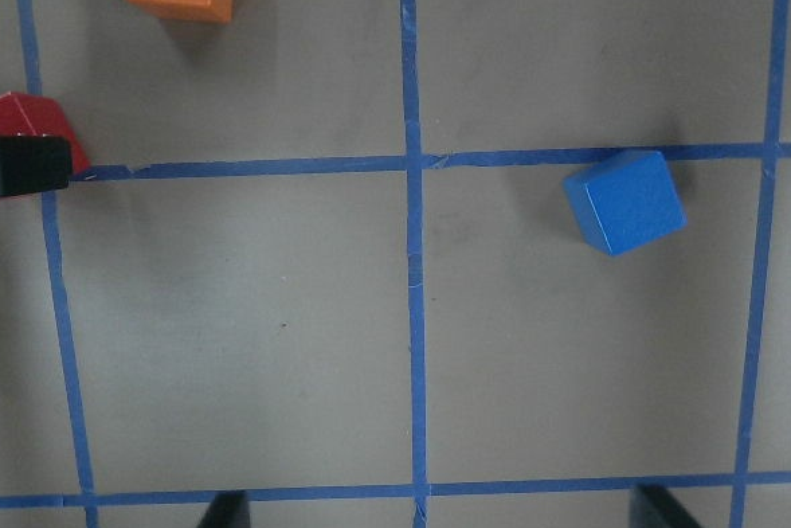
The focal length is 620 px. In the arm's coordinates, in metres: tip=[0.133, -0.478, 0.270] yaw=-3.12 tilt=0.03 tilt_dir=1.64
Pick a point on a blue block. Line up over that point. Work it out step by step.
Blue block: at (623, 199)
Where the gripper would land: (407, 303)
Offset right in the image ≈ 0.128 m
Offset up in the image ≈ 0.069 m
Image right, in the arm's axes = (cos(yaw), sin(yaw)) = (cos(-3.12), sin(-3.12)) = (-1.000, -0.022)
Image up, in the arm's axes = (-sin(yaw), cos(yaw)) = (0.022, -1.000)
Move = offset right × image right + offset up × image up = 0.128 × (-1.000, -0.022) + 0.069 × (0.022, -1.000) = (-0.126, -0.072) m
New position = tip + move = (0.133, -0.478) + (-0.126, -0.072) = (0.007, -0.550) m
Distance to move = √((-0.126)² + (-0.072)²) = 0.145 m
Lined up to begin with (within 0.02 m)? 0.145 ≥ 0.02, so no
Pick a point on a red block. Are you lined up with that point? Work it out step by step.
Red block: at (12, 114)
Where the gripper would land: (407, 303)
Offset right in the image ≈ -0.227 m
Offset up in the image ≈ 0.127 m
Image right, in the arm's axes = (cos(yaw), sin(yaw)) = (cos(-3.12), sin(-3.12)) = (-1.000, -0.022)
Image up, in the arm's axes = (-sin(yaw), cos(yaw)) = (0.022, -1.000)
Move = offset right × image right + offset up × image up = -0.227 × (-1.000, -0.022) + 0.127 × (0.022, -1.000) = (0.230, -0.122) m
New position = tip + move = (0.133, -0.478) + (0.230, -0.122) = (0.363, -0.600) m
Distance to move = √(0.230² + (-0.122)²) = 0.260 m
Lined up (within 0.02 m)? 0.260 ≥ 0.02, so no
